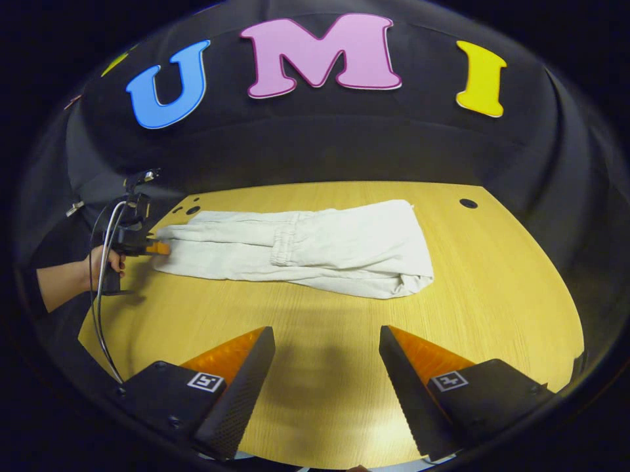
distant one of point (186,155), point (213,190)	Point (213,190).
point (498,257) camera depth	12.0 in.
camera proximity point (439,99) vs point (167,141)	Point (439,99).
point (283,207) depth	21.5 in.
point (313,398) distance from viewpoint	7.1 in.
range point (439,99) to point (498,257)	17.6 in.
